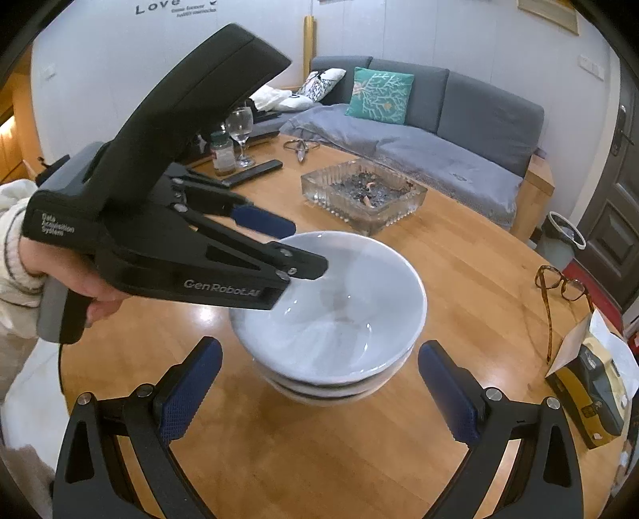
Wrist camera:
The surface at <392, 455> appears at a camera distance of 151 mm.
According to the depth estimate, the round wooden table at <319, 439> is 164 mm from the camera.
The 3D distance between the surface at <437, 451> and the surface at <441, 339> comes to 116 mm.
